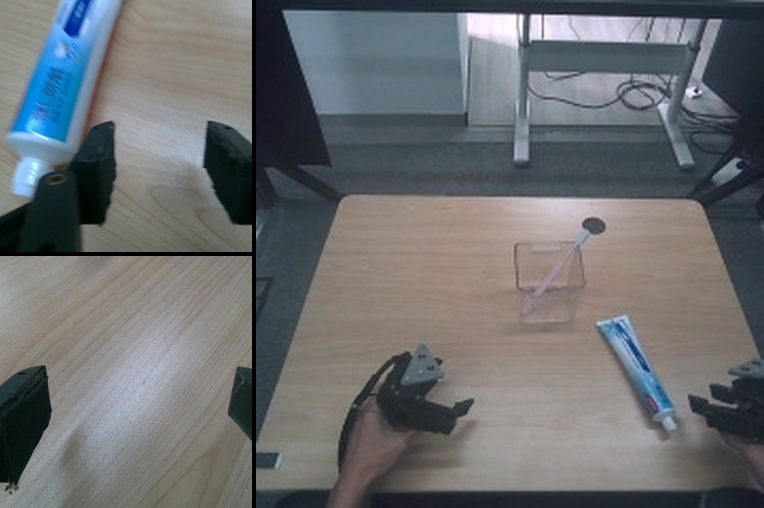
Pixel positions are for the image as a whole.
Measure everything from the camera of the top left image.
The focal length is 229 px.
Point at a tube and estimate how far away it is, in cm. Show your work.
Location: (62, 83)
Endpoints: (28, 81), (90, 105)
Size in the image = √((90 - 28)² + (105 - 81)²) = 66 px
Actual size ≈ 3.5 cm
Distance from the camera = focal length · actual size / size in the image = 229 · 3.5 / 66 = 12.1 cm
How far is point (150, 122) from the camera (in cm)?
14.7
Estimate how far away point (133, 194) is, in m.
0.132
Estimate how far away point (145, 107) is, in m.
0.151
